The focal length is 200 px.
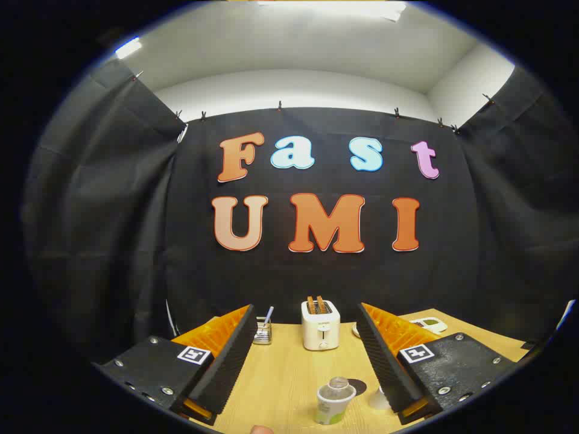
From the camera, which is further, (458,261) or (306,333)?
(458,261)

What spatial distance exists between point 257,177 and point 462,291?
132.8 centimetres

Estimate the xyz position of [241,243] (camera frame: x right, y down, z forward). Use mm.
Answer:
(-210, 128, 836)

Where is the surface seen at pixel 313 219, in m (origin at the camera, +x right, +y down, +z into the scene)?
(0.103, 0.013, 0.835)

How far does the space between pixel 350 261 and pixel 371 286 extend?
173mm

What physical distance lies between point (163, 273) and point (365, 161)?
1168 mm

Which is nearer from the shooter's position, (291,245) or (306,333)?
(306,333)

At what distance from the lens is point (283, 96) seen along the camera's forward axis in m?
1.057

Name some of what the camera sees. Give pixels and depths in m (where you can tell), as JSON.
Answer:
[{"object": "coaster", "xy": [357, 386]}, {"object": "cream toaster", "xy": [321, 325], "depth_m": 0.486}, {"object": "light wooden table", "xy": [290, 374]}, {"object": "small metal holder", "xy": [263, 331], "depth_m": 0.554}, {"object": "cup", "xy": [334, 407]}]

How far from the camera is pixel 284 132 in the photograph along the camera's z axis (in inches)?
35.92

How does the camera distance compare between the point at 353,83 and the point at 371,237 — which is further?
the point at 353,83

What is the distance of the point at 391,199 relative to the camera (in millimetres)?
833

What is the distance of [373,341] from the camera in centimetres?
8.7

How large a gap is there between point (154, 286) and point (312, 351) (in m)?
0.749

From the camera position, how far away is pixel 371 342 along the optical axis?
9.0 centimetres

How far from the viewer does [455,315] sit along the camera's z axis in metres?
0.696

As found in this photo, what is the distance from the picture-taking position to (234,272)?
0.818 meters

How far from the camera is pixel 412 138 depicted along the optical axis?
0.882m
